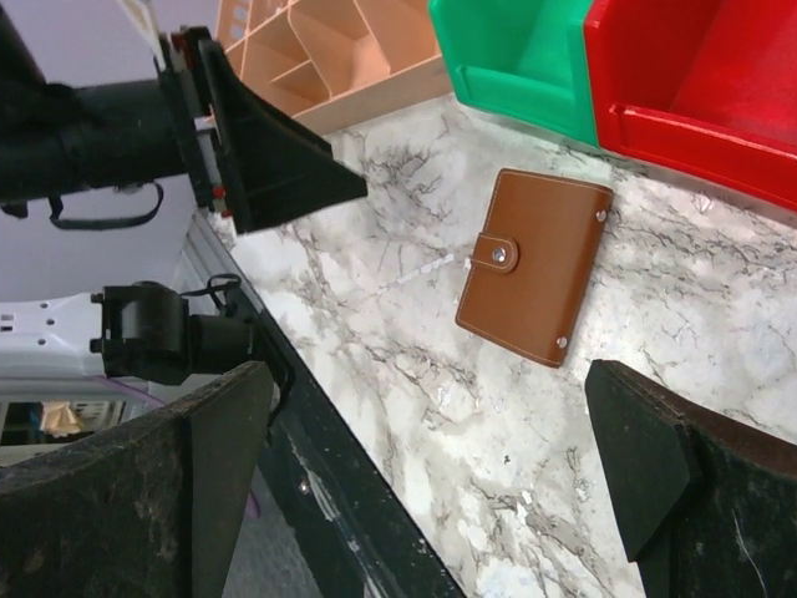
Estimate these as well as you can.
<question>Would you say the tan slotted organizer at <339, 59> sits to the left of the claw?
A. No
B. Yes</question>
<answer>B.</answer>
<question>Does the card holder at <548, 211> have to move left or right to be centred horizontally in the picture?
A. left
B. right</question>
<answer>A.</answer>
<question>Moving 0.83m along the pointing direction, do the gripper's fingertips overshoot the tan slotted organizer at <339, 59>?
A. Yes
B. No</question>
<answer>A.</answer>
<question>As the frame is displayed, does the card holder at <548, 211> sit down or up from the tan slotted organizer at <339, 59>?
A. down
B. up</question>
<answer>A.</answer>
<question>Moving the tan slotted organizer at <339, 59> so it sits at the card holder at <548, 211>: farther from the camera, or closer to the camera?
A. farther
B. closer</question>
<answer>B.</answer>
